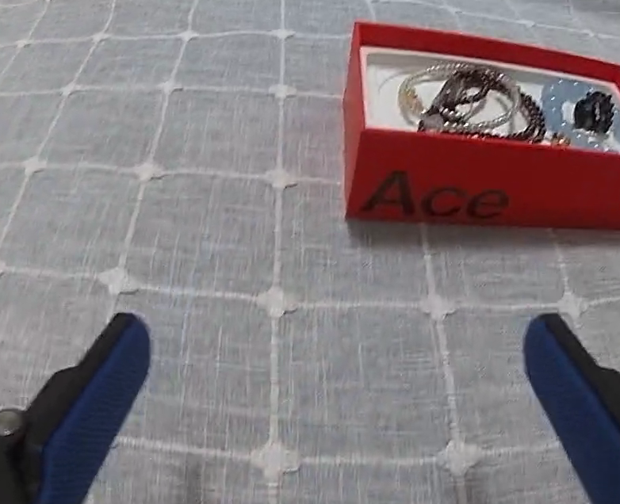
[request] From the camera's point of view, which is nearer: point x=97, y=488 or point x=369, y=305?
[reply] Point x=97, y=488
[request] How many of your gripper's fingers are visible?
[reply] Two
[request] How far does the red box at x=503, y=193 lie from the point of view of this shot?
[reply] 219 mm
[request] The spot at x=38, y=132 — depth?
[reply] 262 mm
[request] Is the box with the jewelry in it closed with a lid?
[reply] No, the box is open, with the jewelry visible inside.
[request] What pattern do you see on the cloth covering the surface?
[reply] A grid of white lines
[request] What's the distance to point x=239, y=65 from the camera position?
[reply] 302 mm
